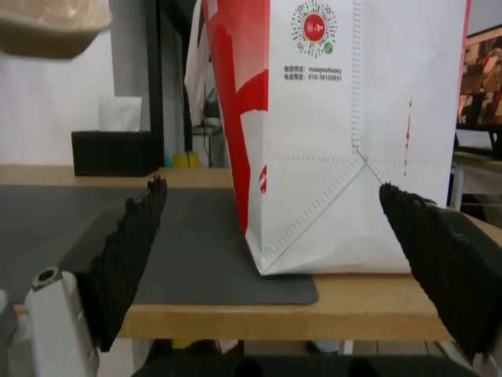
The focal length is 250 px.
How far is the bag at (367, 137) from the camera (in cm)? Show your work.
Real size ≈ 24.8 cm
Edges: (226, 137), (454, 137)
Apparent size = 454 - 226 = 228 px
Depth = focal length * real size / apparent size = 250 * 24.8 / 228 = 27.2 cm
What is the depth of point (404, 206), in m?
0.103
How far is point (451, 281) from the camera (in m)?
0.082
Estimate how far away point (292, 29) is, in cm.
24.6
